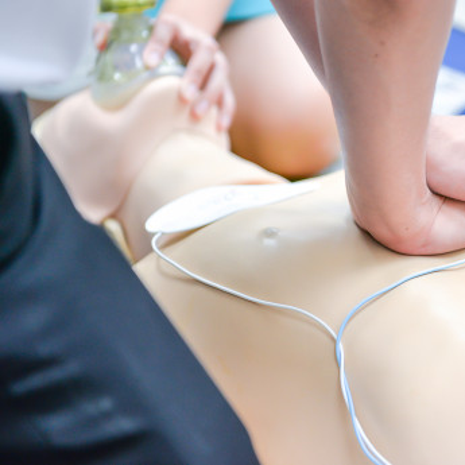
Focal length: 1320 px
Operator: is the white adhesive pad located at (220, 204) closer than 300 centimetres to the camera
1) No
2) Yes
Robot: 2) Yes
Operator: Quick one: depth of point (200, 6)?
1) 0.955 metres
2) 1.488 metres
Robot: 2) 1.488 metres
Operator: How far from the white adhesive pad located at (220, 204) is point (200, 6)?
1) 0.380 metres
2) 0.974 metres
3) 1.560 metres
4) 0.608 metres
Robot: 1) 0.380 metres
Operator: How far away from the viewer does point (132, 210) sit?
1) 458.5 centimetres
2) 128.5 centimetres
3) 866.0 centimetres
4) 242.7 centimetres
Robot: 2) 128.5 centimetres
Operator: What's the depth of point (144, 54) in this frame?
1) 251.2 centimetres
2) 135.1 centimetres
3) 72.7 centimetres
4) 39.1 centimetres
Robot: 2) 135.1 centimetres
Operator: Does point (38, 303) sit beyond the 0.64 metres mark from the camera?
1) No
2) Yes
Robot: 2) Yes
